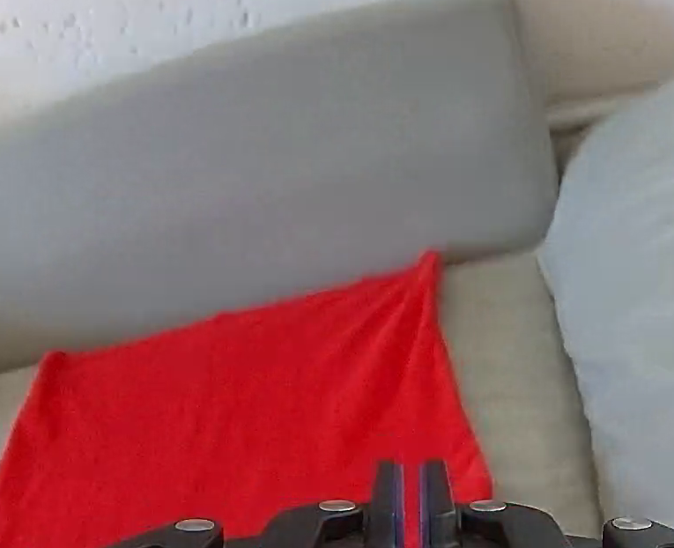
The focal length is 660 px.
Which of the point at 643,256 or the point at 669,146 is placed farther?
the point at 669,146

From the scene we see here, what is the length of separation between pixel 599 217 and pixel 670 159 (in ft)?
0.24

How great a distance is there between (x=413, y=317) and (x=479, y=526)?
1.233 ft

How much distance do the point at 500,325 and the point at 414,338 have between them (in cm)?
6.6

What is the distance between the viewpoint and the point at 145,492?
400 millimetres

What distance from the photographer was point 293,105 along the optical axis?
59.6 cm

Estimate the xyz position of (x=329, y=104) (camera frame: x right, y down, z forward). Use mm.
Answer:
(-9, -155, 588)

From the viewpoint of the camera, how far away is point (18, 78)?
2.476 ft

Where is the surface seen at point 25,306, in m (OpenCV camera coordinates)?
(-0.352, 0.029, 0.681)

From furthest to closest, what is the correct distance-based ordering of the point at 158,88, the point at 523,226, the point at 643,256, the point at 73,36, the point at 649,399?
the point at 73,36 > the point at 158,88 > the point at 523,226 > the point at 643,256 > the point at 649,399

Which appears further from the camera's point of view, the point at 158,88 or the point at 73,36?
the point at 73,36

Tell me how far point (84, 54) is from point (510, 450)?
674 millimetres

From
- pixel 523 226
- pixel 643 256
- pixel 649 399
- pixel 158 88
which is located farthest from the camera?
pixel 158 88

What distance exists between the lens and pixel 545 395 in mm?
386

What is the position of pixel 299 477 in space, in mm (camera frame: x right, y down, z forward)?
(-23, 117, 370)

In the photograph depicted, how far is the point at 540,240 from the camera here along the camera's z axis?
0.55 metres

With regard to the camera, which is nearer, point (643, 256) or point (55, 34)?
point (643, 256)

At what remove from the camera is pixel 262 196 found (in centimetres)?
60.6

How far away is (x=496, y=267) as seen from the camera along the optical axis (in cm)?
53.6

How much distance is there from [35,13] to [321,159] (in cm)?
44.6

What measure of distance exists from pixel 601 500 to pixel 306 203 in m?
0.38

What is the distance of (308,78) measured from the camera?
0.59 meters

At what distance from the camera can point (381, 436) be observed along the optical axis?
38.1cm
